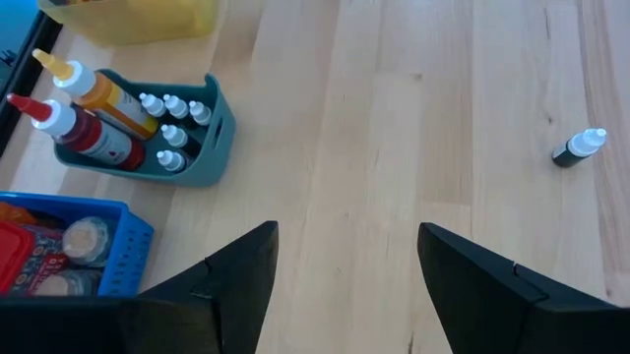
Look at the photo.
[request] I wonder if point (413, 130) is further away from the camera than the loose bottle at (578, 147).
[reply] yes
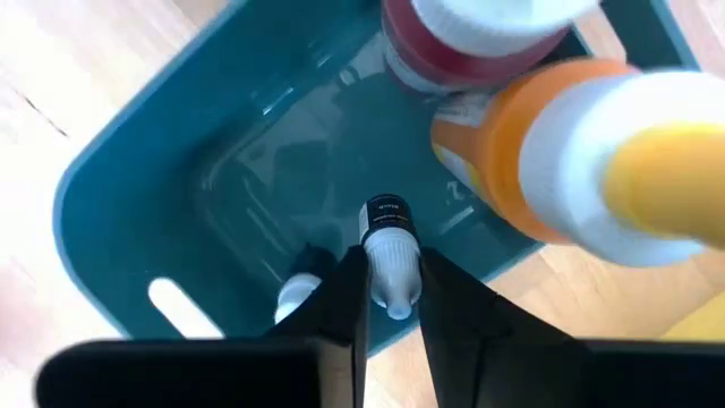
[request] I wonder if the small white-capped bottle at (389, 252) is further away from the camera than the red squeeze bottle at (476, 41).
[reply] yes
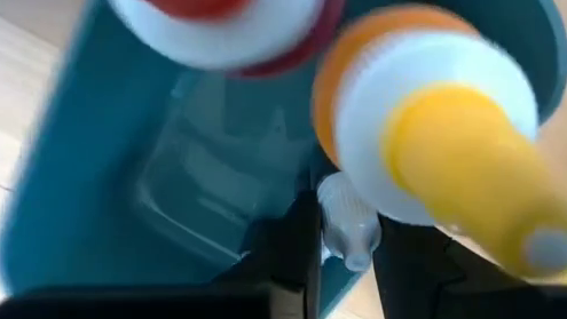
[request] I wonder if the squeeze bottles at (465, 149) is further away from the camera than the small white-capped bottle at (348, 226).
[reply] no
